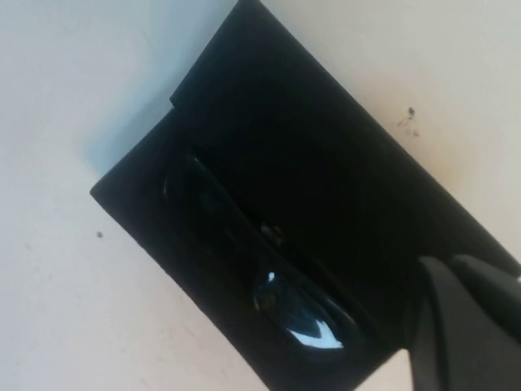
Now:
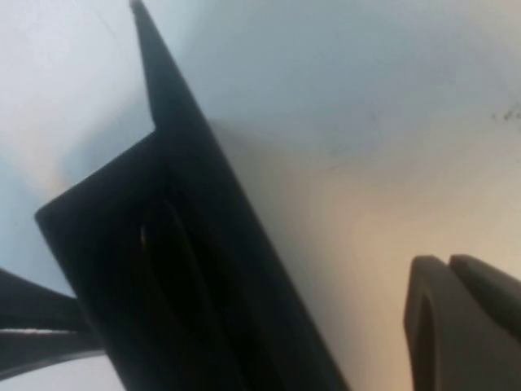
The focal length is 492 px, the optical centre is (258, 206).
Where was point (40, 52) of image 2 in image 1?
[83, 46]
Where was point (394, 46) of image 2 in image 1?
[353, 80]
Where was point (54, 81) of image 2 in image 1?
[94, 69]
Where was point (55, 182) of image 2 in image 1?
[82, 147]
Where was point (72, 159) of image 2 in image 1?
[101, 130]
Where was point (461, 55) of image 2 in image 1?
[392, 90]
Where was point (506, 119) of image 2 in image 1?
[415, 130]
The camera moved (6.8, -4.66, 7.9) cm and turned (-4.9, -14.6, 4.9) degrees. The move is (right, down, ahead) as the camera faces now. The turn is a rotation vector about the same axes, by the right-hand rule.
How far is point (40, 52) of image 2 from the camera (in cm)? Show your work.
Match in image 1: (83, 46)
Lens distortion: small
Corrected for the turn = (83, 46) rotated by (4.9, 14.6, -4.9) degrees = (198, 19)
Disparity in x = 198 - 40 = 158 px
Pixels from centre = 198 - 258 = -60 px
Depth = (focal length * move right - pixels from centre * move ahead) / disparity = (492 * 6.8 - (-60) * 7.9) / 158 = (3345.6 - (-474)) / 158 = 3819.6 / 158 = 24.2 cm
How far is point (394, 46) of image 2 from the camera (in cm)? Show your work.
Match in image 1: (353, 80)
Lens distortion: small
Corrected for the turn = (353, 80) rotated by (4.9, 14.6, -4.9) degrees = (483, 6)
Disparity in x = 483 - 394 = 89 px
Pixels from centre = 483 - 258 = 225 px
Depth = (focal length * move right - pixels from centre * move ahead) / disparity = (492 * 6.8 - 225 * 7.9) / 89 = (3345.6 - 1777.5) / 89 = 1568.1 / 89 = 17.6 cm
